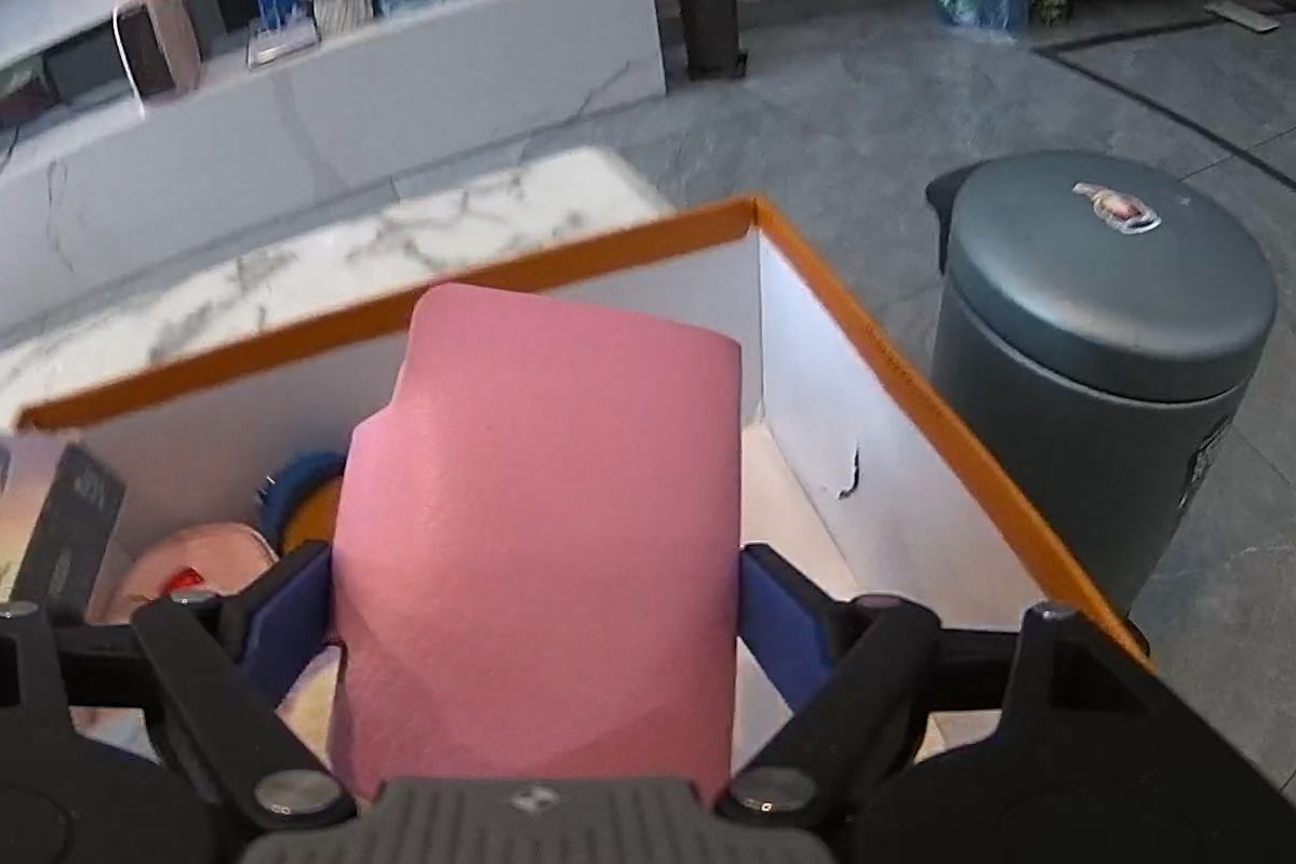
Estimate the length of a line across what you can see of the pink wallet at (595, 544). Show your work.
Physical size ~ 6.6 cm
Edges: (335, 538), (737, 548)
Size in pixels = sqrt((737 - 335)**2 + (548 - 538)**2) = 402 px
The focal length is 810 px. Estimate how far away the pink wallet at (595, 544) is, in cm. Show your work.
Distance from the camera = focal length * physical size / size in pixels = 810 * 6.6 / 402 = 13.3 cm
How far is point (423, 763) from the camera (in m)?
0.11
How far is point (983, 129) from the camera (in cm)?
136.9
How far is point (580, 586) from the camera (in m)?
0.12
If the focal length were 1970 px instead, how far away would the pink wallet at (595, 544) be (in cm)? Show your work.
Distance from the camera = focal length * physical size / size in pixels = 1970 * 6.6 / 402 = 32.3 cm
